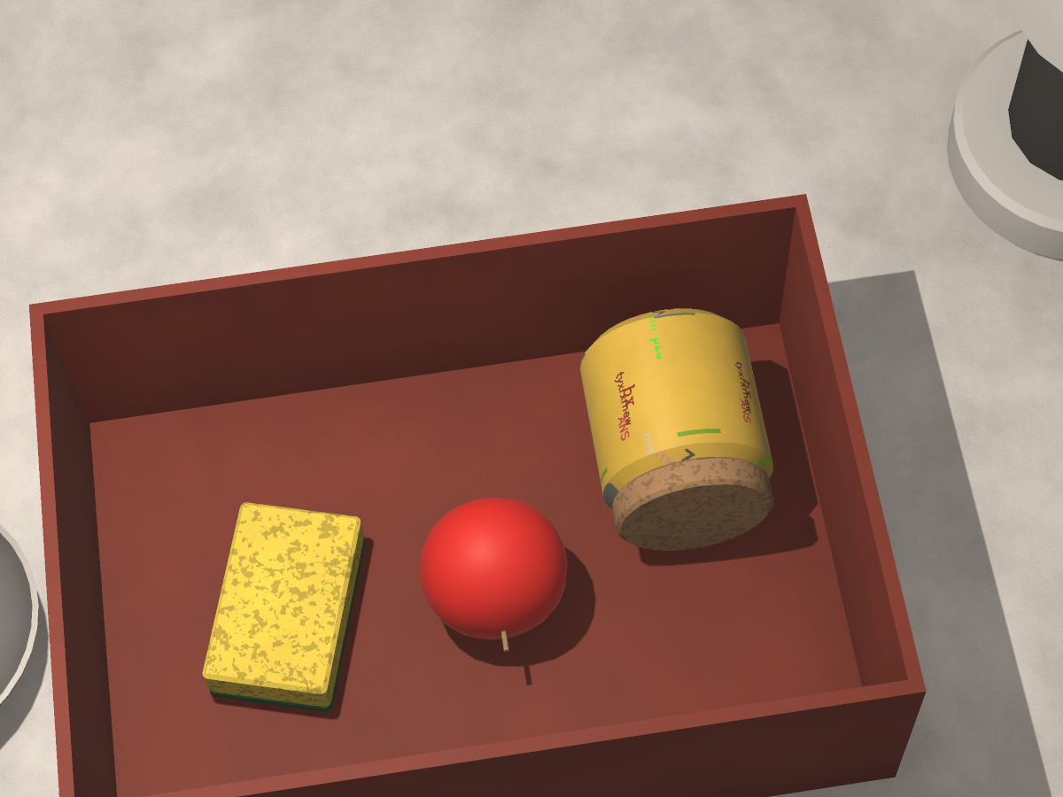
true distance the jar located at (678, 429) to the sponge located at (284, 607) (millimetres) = 211
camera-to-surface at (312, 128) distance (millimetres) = 1321
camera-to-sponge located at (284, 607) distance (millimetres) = 1156
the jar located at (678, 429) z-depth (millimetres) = 1131
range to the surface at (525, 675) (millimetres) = 1167
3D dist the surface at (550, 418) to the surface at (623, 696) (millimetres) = 157
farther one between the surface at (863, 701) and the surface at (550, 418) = surface at (550, 418)
